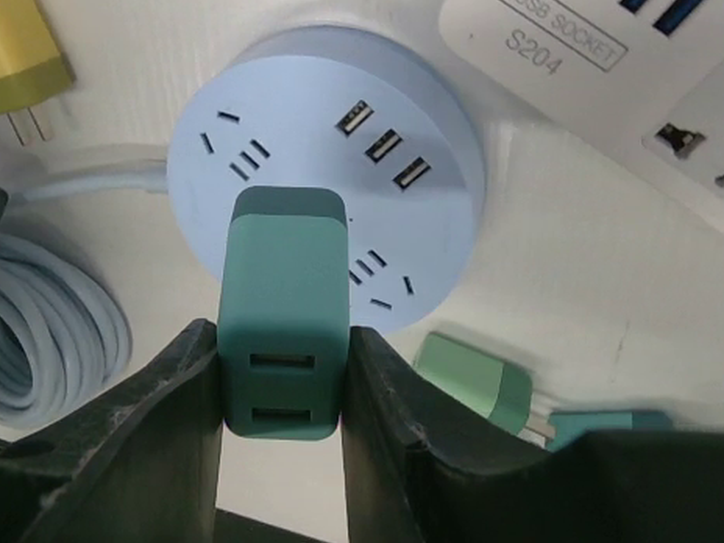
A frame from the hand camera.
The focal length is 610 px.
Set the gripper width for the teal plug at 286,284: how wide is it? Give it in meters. 0.025
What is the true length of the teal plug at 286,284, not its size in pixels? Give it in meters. 0.055
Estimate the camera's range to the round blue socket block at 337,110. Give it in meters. 0.178
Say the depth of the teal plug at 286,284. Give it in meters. 0.123
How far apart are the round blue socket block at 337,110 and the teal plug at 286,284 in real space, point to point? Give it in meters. 0.075
